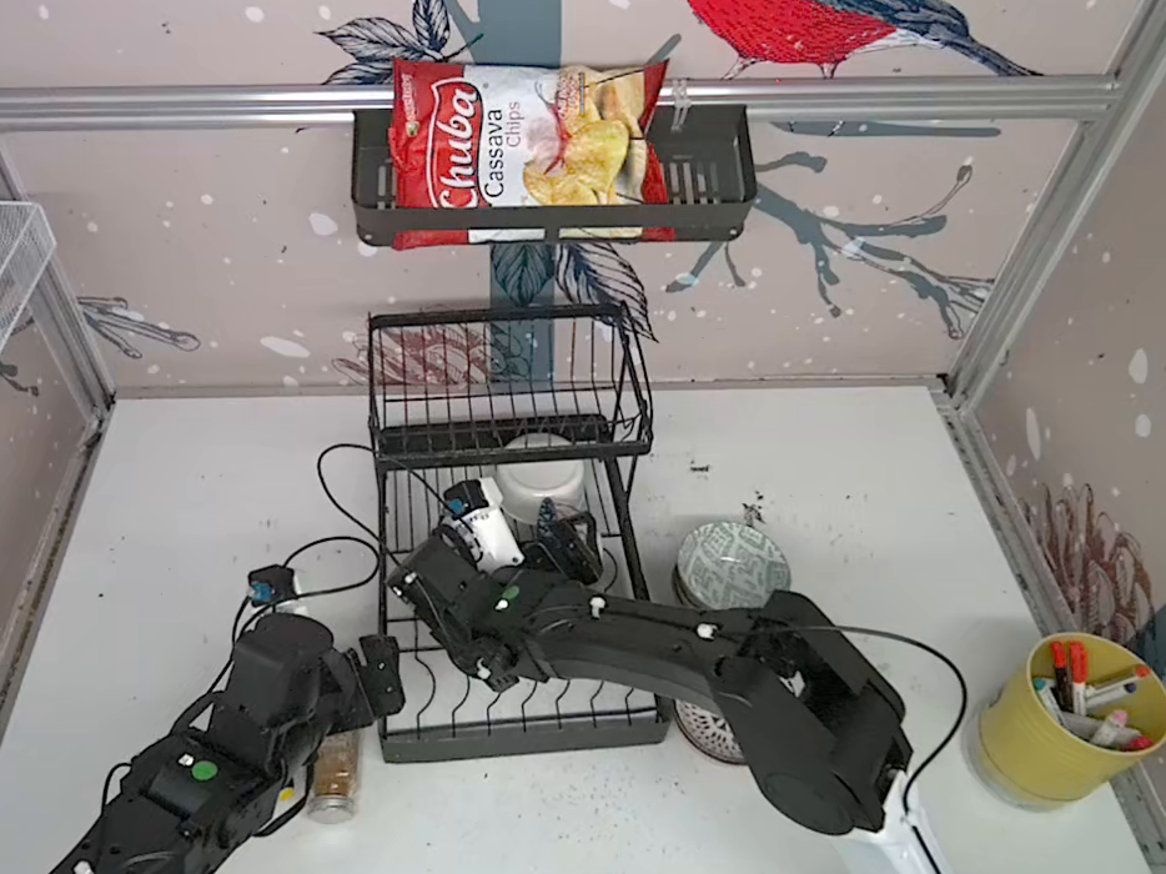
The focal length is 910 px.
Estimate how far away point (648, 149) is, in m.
0.89
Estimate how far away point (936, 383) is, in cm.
126.3
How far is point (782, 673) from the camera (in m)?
0.60
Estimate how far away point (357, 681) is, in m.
0.73
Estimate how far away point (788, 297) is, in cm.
116.8
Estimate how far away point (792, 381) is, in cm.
127.6
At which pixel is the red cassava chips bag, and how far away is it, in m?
(463, 136), 0.893 m
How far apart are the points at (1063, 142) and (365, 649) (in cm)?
92.6
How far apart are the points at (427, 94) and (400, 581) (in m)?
0.47
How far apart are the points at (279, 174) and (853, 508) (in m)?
0.79
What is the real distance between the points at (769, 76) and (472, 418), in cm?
50.9
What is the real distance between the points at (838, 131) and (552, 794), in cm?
77.3
